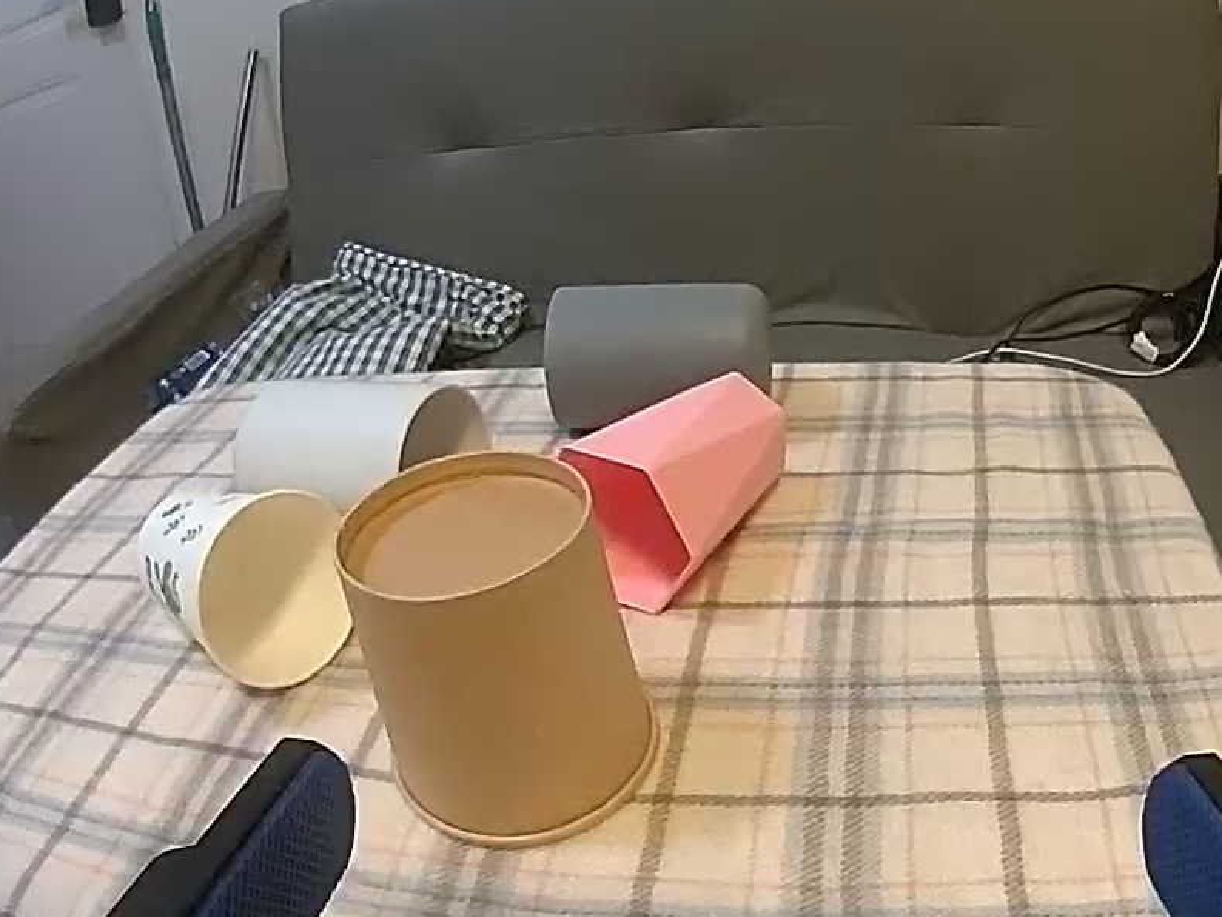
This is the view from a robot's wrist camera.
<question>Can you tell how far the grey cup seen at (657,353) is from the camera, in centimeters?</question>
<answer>Approximately 42.7 centimeters</answer>
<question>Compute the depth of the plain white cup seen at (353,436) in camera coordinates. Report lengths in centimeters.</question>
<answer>Approximately 34.9 centimeters</answer>
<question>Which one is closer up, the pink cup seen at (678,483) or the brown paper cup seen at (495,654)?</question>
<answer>The brown paper cup</answer>
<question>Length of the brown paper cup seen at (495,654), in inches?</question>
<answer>Approximately 4.6 inches</answer>
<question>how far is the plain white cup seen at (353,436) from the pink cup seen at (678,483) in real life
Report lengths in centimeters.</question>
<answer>Approximately 13.4 centimeters</answer>
